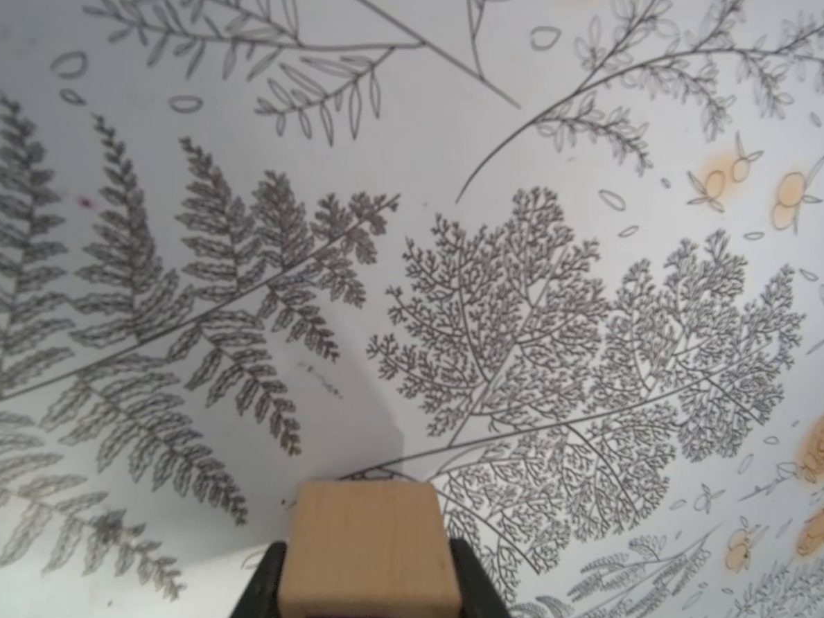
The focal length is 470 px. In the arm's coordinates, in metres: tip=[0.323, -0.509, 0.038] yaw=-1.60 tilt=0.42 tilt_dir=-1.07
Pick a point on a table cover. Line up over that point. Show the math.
Table cover: pixel (195, 171)
Where the gripper would land: (361, 560)
Error right in the image ≈ -0.025 m
Error up in the image ≈ 0.071 m
Image right, in the arm's axes = (cos(yaw), sin(yaw)) = (cos(-1.60), sin(-1.60)) = (-0.029, -1.000)
Image up, in the arm's axes = (-sin(yaw), cos(yaw)) = (1.000, -0.029)
Move = error right × image right + error up × image up = -0.025 × (-0.029, -1.000) + 0.071 × (1.000, -0.029) = (0.072, 0.023) m
New position = tip + move = (0.323, -0.509) + (0.072, 0.023) = (0.395, -0.486) m
Length of the move = √(0.072² + 0.023²) = 0.076 m
Lined up before moving (within 0.02 m)? 0.076 ≥ 0.02, so no
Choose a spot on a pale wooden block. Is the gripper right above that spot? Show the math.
Pale wooden block: pixel (365, 528)
Where the gripper would land: (361, 560)
Error right in the image ≈ -0.001 m
Error up in the image ≈ 0.012 m
Image right, in the arm's axes = (cos(yaw), sin(yaw)) = (cos(-1.60), sin(-1.60)) = (-0.029, -1.000)
Image up, in the arm's axes = (-sin(yaw), cos(yaw)) = (1.000, -0.029)
Move = error right × image right + error up × image up = -0.001 × (-0.029, -1.000) + 0.012 × (1.000, -0.029) = (0.012, 0.001) m
New position = tip + move = (0.323, -0.509) + (0.012, 0.001) = (0.335, -0.508) m
Length of the move = √(0.012² + 0.001²) = 0.012 m
Lined up (within 0.02 m)? 0.012 < 0.02, so yes
